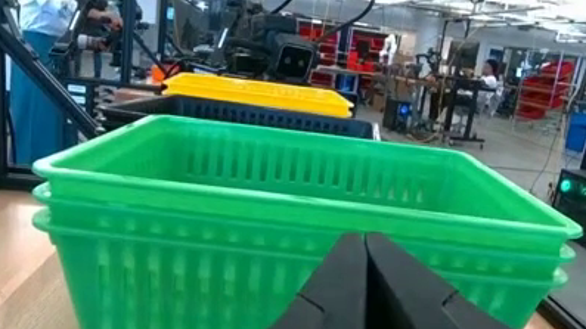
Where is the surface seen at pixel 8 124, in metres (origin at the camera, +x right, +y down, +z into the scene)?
(-0.433, -0.060, 0.755)

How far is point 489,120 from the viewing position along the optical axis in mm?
6211

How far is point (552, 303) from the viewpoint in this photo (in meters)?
0.538

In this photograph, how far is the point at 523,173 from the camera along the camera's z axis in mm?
4592

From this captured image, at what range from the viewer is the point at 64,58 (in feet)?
7.015

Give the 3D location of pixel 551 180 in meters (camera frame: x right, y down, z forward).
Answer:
(2.531, 0.159, 4.498)

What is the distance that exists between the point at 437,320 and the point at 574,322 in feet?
1.774

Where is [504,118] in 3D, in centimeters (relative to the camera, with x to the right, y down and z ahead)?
(275.3, -59.4, 604.9)

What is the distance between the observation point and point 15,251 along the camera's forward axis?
55.7 cm

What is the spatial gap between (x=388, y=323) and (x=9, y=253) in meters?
0.579

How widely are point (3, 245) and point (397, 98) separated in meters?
5.977

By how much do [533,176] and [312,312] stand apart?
5091 mm

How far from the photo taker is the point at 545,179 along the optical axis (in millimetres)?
4516

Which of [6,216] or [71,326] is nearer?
[71,326]

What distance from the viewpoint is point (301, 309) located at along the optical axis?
6.9cm

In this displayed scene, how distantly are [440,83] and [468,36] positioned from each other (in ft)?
2.191

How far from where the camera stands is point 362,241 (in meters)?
0.098

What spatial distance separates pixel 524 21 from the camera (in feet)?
18.497
